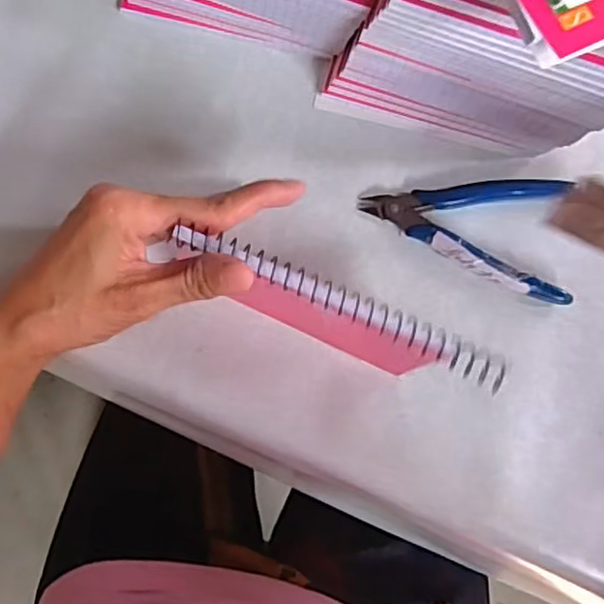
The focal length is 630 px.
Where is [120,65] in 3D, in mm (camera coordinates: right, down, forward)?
(-110, -144, 364)

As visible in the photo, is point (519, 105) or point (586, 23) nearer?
point (586, 23)

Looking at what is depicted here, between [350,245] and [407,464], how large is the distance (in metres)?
0.119

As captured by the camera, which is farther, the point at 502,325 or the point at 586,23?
the point at 502,325

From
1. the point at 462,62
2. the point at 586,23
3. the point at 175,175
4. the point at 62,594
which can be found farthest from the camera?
the point at 62,594

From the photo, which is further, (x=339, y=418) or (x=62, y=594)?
(x=62, y=594)

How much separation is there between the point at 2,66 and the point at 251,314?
0.701 feet

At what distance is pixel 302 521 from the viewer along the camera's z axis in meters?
0.528

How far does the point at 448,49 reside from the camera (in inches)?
12.31

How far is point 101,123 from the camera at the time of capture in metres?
0.353

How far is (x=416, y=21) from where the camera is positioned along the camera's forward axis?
29.9 centimetres

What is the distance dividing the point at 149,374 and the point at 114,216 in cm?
10.9

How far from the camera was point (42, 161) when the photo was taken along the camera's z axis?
34.7cm

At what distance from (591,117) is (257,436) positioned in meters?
0.235

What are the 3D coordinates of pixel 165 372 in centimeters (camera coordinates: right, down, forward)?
(-7.4, 3.7, 33.8)

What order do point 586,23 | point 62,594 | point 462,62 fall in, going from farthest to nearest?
point 62,594
point 462,62
point 586,23

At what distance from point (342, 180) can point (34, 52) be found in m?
0.203

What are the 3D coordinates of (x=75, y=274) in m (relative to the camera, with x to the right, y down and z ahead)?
(-0.095, -0.011, 0.255)

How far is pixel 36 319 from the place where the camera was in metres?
0.252

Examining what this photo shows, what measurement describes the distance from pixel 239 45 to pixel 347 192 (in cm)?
11.3

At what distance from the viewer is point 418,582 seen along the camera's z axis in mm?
476

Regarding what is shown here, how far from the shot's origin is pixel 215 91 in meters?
0.368

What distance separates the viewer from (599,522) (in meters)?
0.355
